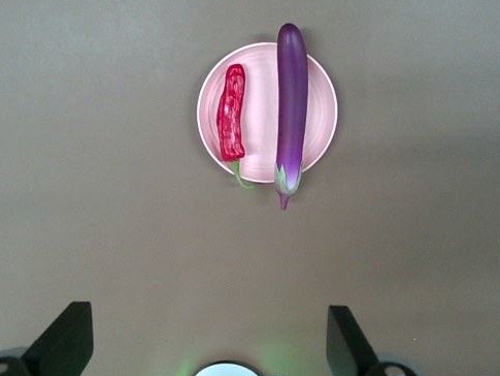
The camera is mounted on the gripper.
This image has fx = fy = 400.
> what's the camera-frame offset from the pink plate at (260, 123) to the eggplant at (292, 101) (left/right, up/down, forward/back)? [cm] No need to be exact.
right by 4 cm; up by 2 cm; back by 7 cm
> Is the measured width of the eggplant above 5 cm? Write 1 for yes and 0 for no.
0
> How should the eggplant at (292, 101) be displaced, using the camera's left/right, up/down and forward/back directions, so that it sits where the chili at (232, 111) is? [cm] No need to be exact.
left by 8 cm; down by 1 cm; forward by 3 cm
